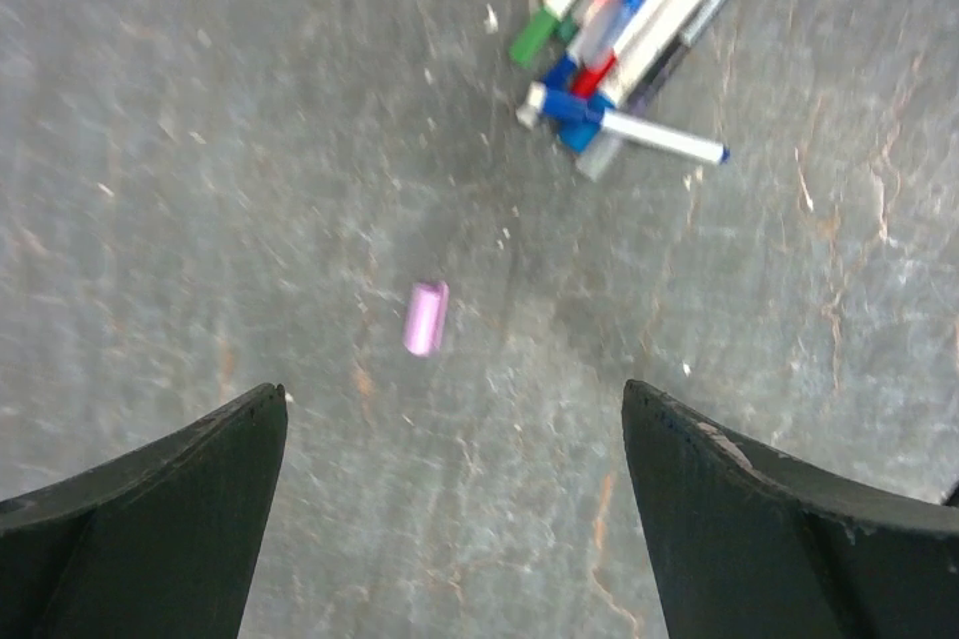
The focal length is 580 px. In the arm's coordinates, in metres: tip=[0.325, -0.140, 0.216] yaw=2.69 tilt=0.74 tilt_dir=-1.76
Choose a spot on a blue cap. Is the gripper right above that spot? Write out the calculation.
Blue cap: pixel (577, 133)
Going straight down, the gripper lands at: (533, 294)
Gap right in the picture ≈ 0.024 m
Gap up in the picture ≈ 0.091 m
Picture right, in the arm's axes = (cos(yaw), sin(yaw)) = (cos(2.69), sin(2.69)) = (-0.900, 0.436)
Picture up, in the arm's axes = (-sin(yaw), cos(yaw)) = (-0.436, -0.900)
Move = gap right × picture right + gap up × picture up = 0.024 × (-0.900, 0.436) + 0.091 × (-0.436, -0.900) = (-0.061, -0.071) m
Target = tip + move = (0.325, -0.140) + (-0.061, -0.071) = (0.264, -0.211) m
Length of the move = √((-0.061)² + (-0.071)²) = 0.094 m
Lined up (within 0.02 m)? 0.094 ≥ 0.02, so no
